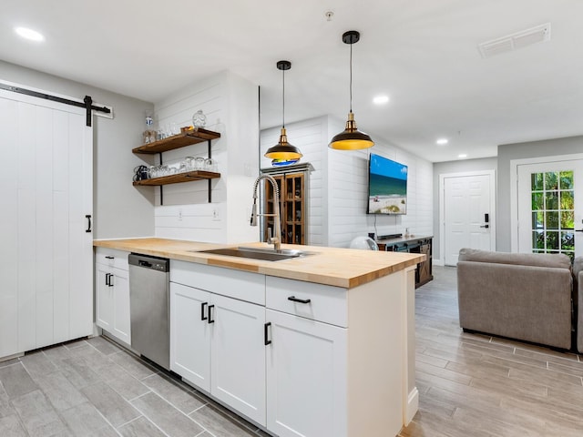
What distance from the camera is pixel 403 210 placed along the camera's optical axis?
19.7 feet

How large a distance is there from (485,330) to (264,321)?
262 cm

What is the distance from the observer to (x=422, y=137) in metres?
5.51

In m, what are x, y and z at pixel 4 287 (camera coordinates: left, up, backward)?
(2.39, -0.57, -2.65)

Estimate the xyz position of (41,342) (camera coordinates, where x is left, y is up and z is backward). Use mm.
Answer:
(2215, -1102, -2824)

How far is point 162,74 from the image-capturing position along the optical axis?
3.03 metres

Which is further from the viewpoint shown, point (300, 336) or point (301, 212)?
point (301, 212)

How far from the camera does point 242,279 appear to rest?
1.75m

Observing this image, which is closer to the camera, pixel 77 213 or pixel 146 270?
pixel 146 270

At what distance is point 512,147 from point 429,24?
494cm

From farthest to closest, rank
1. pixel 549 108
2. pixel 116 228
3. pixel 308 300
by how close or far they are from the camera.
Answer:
pixel 549 108 → pixel 116 228 → pixel 308 300

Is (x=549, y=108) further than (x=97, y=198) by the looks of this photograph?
Yes

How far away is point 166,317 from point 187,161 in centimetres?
142

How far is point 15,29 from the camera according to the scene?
230 centimetres

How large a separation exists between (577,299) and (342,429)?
260cm

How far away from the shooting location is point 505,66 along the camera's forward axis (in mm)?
2934

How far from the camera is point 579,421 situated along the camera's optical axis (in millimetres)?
1835

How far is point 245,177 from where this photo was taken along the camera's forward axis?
3092 mm

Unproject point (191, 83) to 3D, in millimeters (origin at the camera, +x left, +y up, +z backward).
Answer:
(1018, 1381, -3254)

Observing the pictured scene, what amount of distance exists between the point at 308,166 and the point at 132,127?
2.18 m

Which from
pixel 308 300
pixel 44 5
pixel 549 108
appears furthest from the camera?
pixel 549 108

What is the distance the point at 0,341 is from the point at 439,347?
3.77m

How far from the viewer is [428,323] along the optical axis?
3574mm
